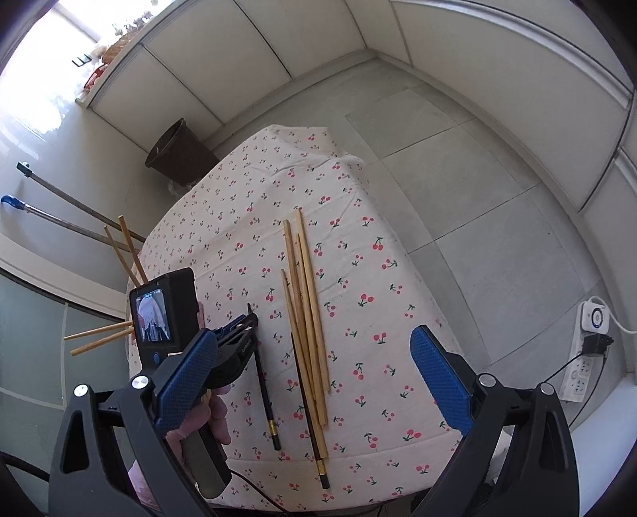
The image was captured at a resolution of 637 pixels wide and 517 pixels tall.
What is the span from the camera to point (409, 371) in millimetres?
210

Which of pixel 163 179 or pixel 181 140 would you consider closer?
pixel 181 140

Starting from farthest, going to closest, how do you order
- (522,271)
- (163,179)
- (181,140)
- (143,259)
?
(163,179) → (181,140) → (143,259) → (522,271)

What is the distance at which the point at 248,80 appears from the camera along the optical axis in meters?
0.856

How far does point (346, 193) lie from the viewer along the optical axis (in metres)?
0.322

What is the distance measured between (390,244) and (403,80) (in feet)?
2.951

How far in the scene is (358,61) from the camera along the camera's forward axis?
892mm

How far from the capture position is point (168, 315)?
0.165 meters

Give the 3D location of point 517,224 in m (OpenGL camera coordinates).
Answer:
(0.467, 0.089, -0.416)

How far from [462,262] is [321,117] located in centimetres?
74.8

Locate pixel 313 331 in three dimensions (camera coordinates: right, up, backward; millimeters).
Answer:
(-2, -77, -267)

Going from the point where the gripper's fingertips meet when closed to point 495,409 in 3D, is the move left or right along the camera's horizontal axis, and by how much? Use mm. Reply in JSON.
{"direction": "right", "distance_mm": 54}

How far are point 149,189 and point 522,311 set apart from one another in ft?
4.557

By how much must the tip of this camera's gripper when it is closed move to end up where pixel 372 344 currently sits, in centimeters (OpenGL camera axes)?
(5.8, -4.7, -10.8)

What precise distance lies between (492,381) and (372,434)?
0.192 m

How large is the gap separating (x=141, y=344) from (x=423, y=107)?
932mm

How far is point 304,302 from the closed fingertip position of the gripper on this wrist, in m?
0.155

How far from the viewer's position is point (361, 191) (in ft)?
1.054

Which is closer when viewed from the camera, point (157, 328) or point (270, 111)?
point (157, 328)

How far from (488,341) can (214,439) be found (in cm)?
48.7

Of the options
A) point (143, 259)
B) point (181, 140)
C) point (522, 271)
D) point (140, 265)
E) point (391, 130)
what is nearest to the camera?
point (140, 265)

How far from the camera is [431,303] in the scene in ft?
0.768

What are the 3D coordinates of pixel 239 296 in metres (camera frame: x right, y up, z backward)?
(-0.107, -0.048, -0.339)

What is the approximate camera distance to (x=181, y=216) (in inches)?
19.47

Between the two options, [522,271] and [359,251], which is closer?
[359,251]

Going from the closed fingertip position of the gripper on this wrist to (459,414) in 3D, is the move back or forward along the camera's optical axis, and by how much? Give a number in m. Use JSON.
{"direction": "back", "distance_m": 0.068}

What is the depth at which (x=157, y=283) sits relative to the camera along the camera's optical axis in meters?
0.176
